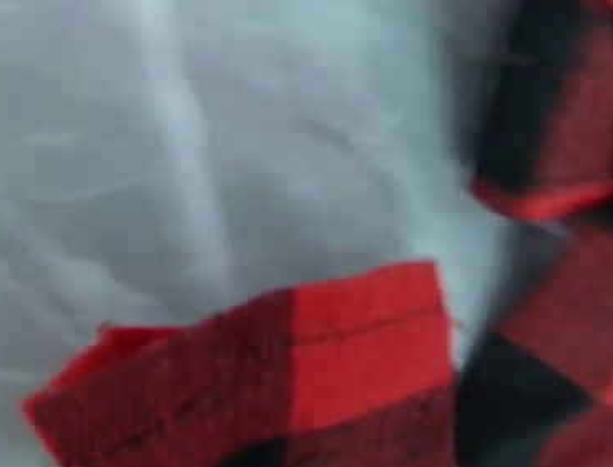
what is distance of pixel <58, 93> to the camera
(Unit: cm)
About 10.0 cm from the camera.

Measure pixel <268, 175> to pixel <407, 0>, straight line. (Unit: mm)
Around 44 mm, point to point.

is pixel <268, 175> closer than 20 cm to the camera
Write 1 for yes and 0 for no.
1

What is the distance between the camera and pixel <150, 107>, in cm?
Estimated at 10.6 cm.

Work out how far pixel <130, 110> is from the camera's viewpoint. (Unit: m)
0.105 m or so.

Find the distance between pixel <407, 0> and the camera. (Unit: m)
Maybe 0.126 m.

